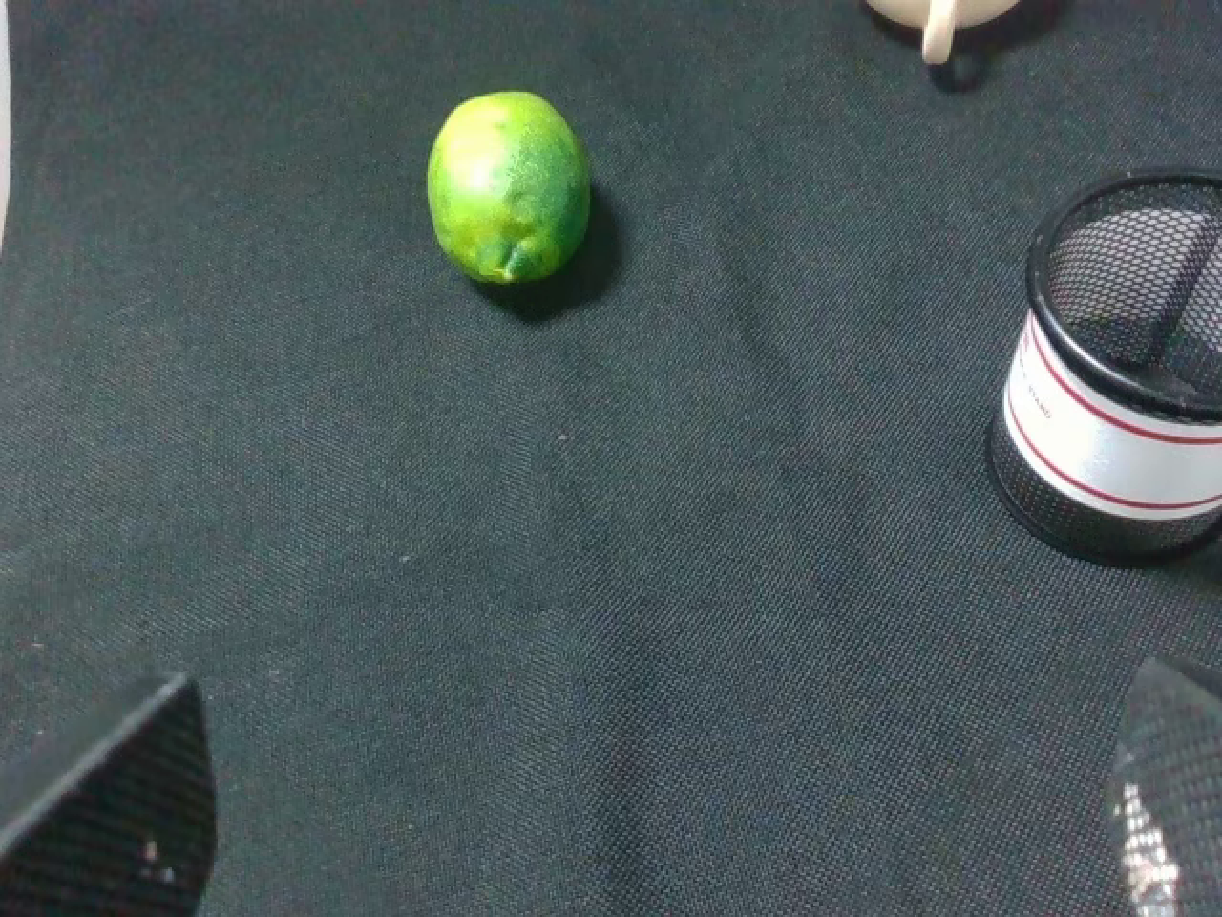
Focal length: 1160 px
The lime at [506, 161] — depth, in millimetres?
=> 430
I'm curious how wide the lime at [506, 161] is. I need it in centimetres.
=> 6.1
